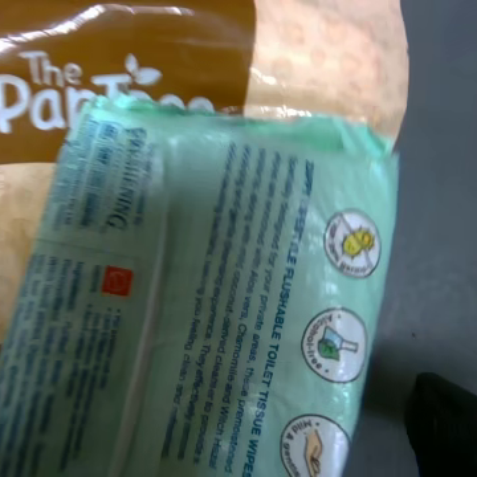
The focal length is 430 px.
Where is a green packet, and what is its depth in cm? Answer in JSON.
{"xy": [184, 358], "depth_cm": 7.7}
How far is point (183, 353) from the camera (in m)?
0.077
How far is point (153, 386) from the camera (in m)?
0.077
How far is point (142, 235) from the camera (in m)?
0.079
